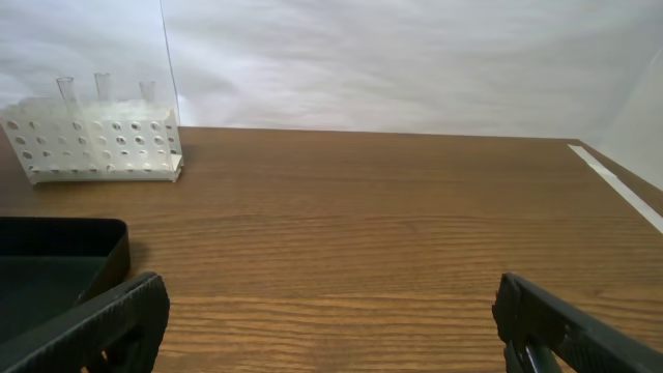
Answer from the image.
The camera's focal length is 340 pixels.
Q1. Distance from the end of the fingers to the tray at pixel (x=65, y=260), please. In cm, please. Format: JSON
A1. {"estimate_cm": 33.8}

